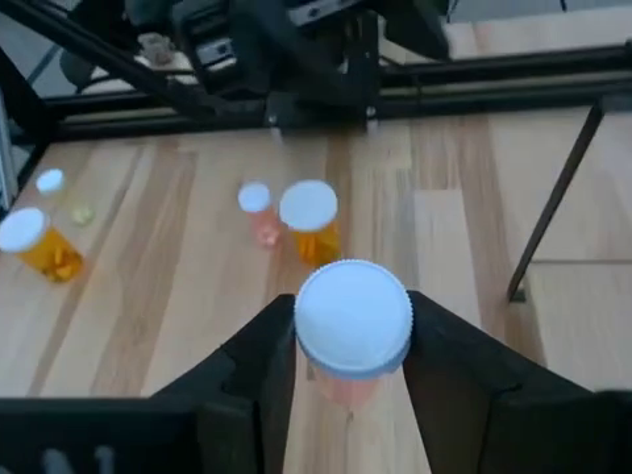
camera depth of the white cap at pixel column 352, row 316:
92 mm.
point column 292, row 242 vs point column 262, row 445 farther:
Point column 292, row 242.
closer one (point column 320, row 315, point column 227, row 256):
Point column 320, row 315.
